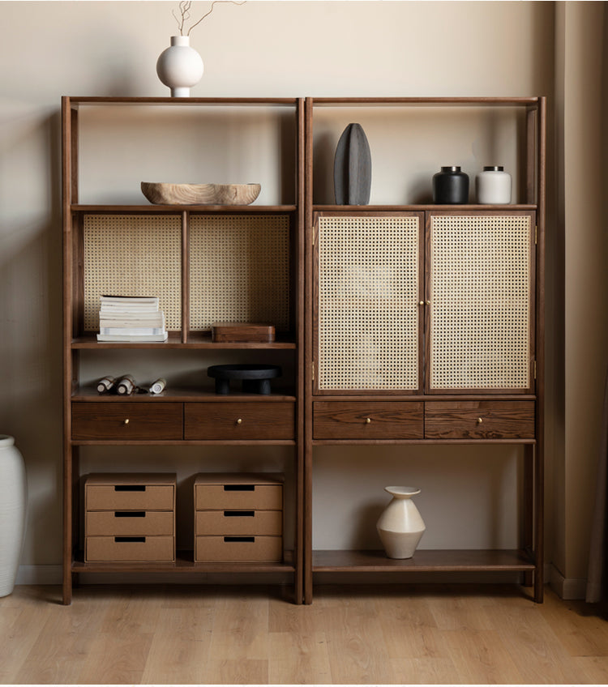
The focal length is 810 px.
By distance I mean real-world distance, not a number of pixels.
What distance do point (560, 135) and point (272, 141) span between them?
1.22 metres

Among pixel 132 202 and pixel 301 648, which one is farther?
pixel 132 202

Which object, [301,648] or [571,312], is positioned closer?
[301,648]

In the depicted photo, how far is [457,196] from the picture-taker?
334 cm

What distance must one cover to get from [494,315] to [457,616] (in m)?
1.20

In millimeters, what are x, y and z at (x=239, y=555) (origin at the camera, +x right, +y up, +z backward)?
(-266, -874, -3346)

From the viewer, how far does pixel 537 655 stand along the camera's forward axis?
2.84 metres

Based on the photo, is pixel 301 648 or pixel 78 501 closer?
pixel 301 648

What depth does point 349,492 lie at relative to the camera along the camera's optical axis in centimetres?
362

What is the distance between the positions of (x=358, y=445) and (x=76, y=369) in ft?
4.13

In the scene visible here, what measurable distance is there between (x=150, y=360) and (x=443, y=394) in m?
1.28

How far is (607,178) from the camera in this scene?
3373 millimetres

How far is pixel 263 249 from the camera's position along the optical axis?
354cm

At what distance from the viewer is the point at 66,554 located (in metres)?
3.26

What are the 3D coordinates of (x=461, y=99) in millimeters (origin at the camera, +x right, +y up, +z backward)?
(620, 961, -3191)

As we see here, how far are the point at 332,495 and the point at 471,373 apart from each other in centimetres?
86

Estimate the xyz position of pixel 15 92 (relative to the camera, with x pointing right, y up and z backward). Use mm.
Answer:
(-1228, 1069, -3457)

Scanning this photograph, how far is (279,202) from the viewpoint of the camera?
11.6 ft

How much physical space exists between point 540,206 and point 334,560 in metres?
1.68

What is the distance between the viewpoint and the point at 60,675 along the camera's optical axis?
8.83ft

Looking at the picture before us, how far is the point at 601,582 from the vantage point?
3.23m
